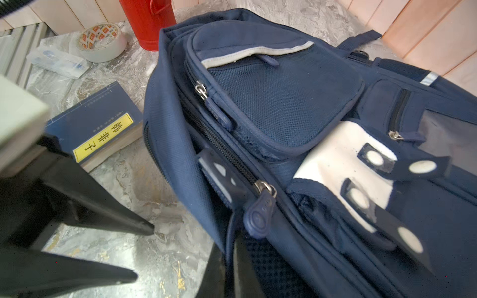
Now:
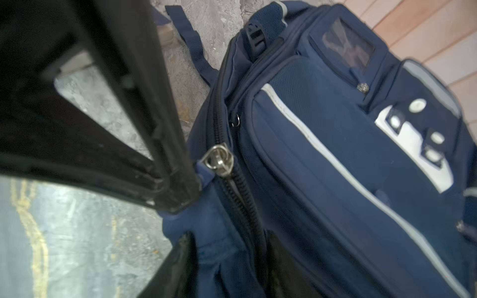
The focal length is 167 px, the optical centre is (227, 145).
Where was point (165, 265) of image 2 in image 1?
on the gripper
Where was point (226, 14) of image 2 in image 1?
hidden
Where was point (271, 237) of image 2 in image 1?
moved
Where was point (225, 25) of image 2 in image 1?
hidden
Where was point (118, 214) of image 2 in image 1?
[100, 297]
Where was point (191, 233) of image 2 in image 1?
moved
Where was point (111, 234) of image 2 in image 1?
out of view
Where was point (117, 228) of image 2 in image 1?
out of view
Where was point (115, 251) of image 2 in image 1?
out of view
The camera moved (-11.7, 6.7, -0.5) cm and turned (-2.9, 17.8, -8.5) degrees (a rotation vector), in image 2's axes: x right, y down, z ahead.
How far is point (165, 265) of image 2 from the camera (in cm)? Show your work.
In image 1: it moves with the camera, so can't triangulate
Depth ≈ 6.9 cm
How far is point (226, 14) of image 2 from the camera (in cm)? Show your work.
In image 1: hidden, so can't triangulate
Depth ≈ 28.6 cm
